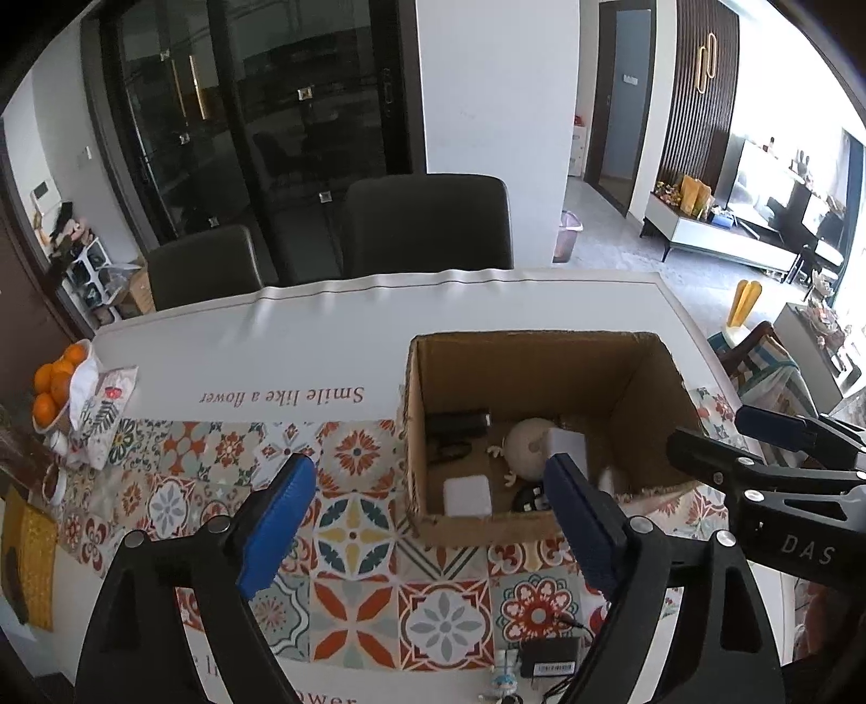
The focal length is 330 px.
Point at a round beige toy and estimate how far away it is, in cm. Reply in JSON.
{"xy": [524, 447], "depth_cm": 32.4}
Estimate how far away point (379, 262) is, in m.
0.726
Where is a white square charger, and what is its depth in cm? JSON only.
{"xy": [467, 496], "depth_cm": 29.4}
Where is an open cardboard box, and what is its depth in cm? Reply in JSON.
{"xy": [638, 373], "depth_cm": 29.4}
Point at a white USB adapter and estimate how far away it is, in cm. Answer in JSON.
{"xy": [567, 444], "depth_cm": 30.3}
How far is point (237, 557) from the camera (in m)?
0.061
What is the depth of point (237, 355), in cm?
48.4
